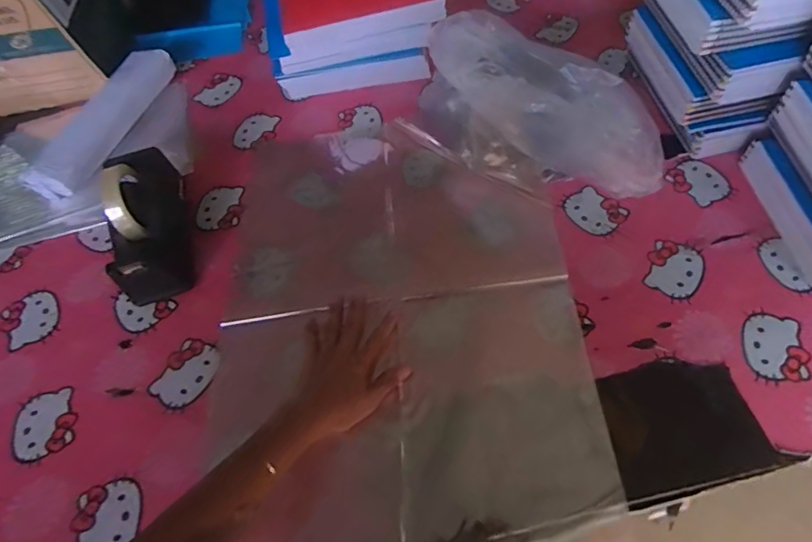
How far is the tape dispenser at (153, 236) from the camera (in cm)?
69.6
